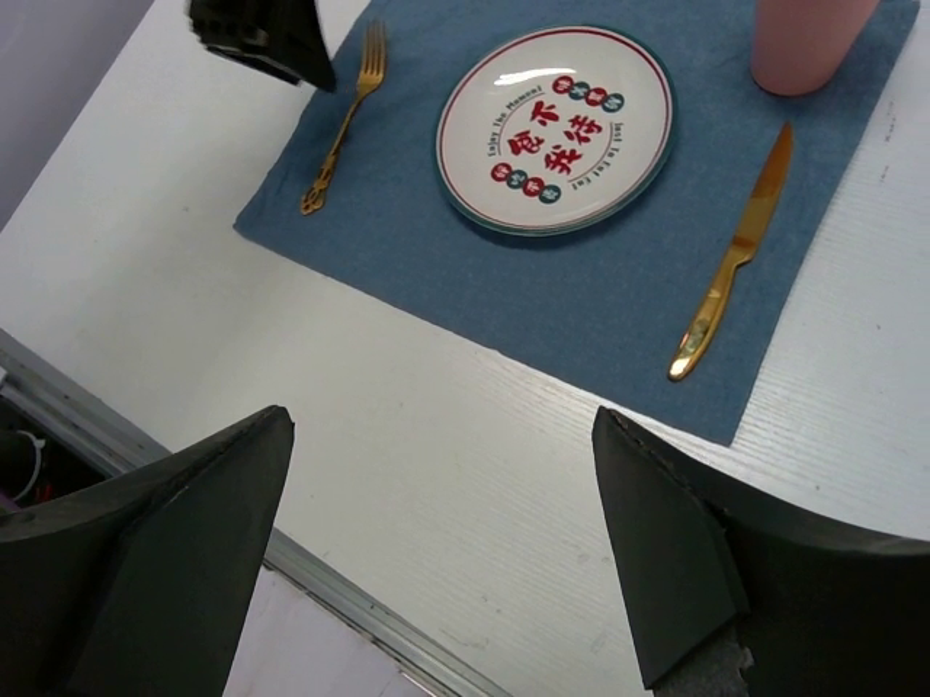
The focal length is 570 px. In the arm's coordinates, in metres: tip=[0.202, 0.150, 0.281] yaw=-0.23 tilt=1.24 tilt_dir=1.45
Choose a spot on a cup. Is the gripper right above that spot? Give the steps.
Cup: at (805, 37)
Going straight down, the gripper lands at: (574, 503)
Error right in the picture ≈ 0.179 m
Error up in the picture ≈ 0.294 m
Picture right, in the arm's axes = (cos(yaw), sin(yaw)) = (cos(-0.23), sin(-0.23)) = (0.974, -0.228)
Picture up, in the arm's axes = (-sin(yaw), cos(yaw)) = (0.228, 0.974)
Move = error right * picture right + error up * picture up = 0.179 * (0.974, -0.228) + 0.294 * (0.228, 0.974) = (0.241, 0.246) m
New position = tip + move = (0.202, 0.150) + (0.241, 0.246) = (0.443, 0.396) m
Length of the move = sqrt(0.241^2 + 0.246^2) = 0.344 m
Lined up (within 0.02 m)? 0.344 >= 0.02, so no
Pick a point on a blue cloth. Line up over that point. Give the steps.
Blue cloth: at (592, 308)
Going straight down, the gripper lands at: (574, 503)
Error right in the picture ≈ 0.021 m
Error up in the picture ≈ 0.142 m
Picture right, in the arm's axes = (cos(yaw), sin(yaw)) = (cos(-0.23), sin(-0.23)) = (0.974, -0.228)
Picture up, in the arm's axes = (-sin(yaw), cos(yaw)) = (0.228, 0.974)
Move = error right * picture right + error up * picture up = 0.021 * (0.974, -0.228) + 0.142 * (0.228, 0.974) = (0.053, 0.134) m
New position = tip + move = (0.202, 0.150) + (0.053, 0.134) = (0.255, 0.284) m
Length of the move = sqrt(0.053^2 + 0.134^2) = 0.144 m
Lined up before the move (within 0.02 m)? 0.144 >= 0.02, so no
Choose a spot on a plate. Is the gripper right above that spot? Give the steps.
Plate: at (554, 134)
Going straight down, the gripper lands at: (574, 503)
Error right in the picture ≈ 0.001 m
Error up in the picture ≈ 0.301 m
Picture right, in the arm's axes = (cos(yaw), sin(yaw)) = (cos(-0.23), sin(-0.23)) = (0.974, -0.228)
Picture up, in the arm's axes = (-sin(yaw), cos(yaw)) = (0.228, 0.974)
Move = error right * picture right + error up * picture up = 0.001 * (0.974, -0.228) + 0.301 * (0.228, 0.974) = (0.070, 0.293) m
New position = tip + move = (0.202, 0.150) + (0.070, 0.293) = (0.272, 0.443) m
Length of the move = sqrt(0.070^2 + 0.293^2) = 0.301 m
Lined up (within 0.02 m)? 0.301 >= 0.02, so no
